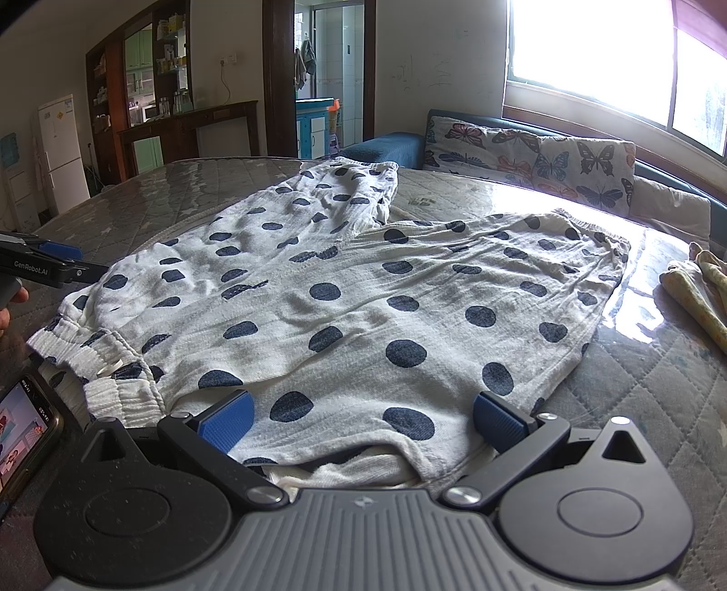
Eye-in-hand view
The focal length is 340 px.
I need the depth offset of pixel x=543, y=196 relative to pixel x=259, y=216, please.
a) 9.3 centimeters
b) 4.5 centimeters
a)
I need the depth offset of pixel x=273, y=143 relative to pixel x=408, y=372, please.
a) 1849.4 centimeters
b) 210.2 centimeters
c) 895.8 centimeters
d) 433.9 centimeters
b)
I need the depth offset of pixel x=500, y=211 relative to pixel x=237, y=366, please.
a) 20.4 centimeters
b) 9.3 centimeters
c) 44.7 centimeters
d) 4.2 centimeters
a)
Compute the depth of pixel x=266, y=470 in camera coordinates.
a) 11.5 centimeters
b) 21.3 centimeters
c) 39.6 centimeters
a)
